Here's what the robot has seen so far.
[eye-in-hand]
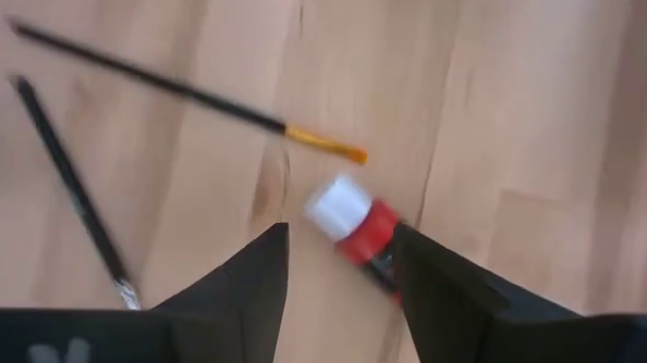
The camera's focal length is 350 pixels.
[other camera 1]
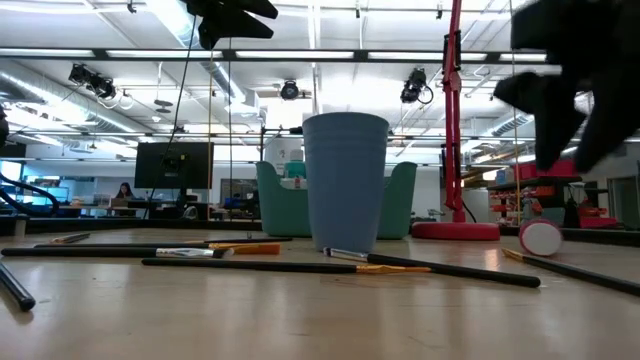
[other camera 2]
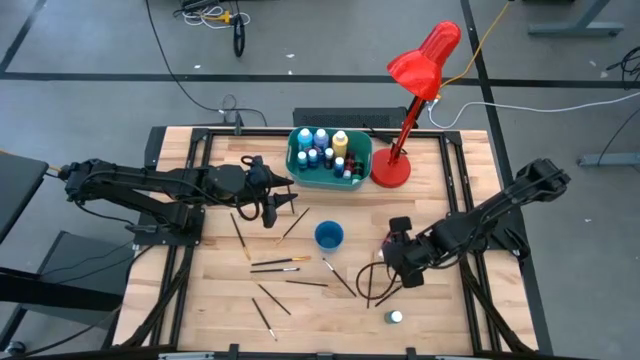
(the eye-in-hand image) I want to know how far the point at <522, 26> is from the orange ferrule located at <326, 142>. 13.7 cm or so.
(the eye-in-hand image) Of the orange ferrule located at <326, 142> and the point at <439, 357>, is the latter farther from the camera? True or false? false
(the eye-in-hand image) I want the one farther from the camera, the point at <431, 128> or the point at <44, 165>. That's the point at <431, 128>.
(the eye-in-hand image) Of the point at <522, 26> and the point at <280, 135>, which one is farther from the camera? Looks like the point at <522, 26>.
